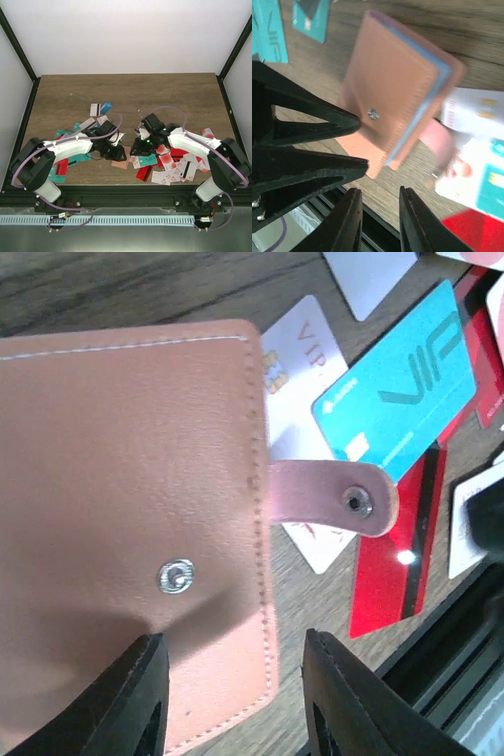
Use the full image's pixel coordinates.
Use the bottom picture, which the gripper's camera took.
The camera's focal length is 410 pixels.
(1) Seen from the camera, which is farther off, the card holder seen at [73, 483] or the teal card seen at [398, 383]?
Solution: The teal card lies farther out.
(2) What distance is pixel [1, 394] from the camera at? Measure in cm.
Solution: Depth: 6.8cm.
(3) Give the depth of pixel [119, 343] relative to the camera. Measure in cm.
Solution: 7.5cm from the camera.
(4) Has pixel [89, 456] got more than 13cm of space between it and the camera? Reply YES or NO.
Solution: NO
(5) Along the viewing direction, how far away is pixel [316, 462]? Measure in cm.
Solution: About 12.0cm.
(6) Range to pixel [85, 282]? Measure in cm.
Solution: I'd estimate 9.5cm.
